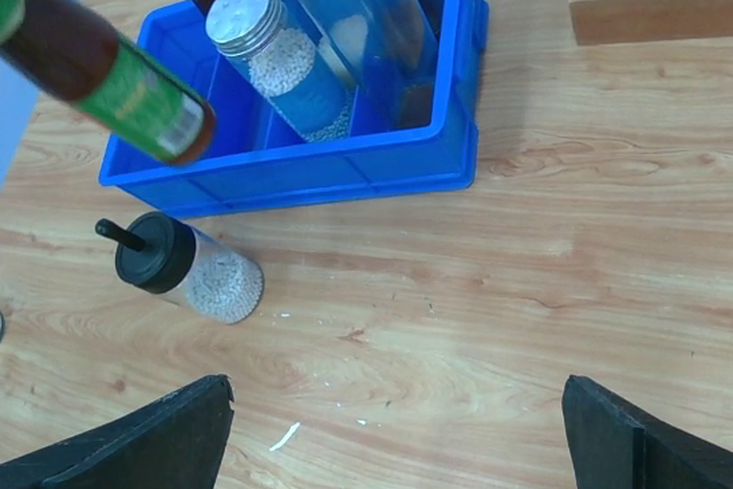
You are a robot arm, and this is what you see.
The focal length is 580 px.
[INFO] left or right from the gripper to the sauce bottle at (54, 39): left
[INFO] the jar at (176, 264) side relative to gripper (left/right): left
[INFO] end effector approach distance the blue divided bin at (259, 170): 31.9 cm
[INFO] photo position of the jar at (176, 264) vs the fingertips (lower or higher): higher
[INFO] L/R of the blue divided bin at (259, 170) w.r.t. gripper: left
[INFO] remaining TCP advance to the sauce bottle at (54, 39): 21.5 cm
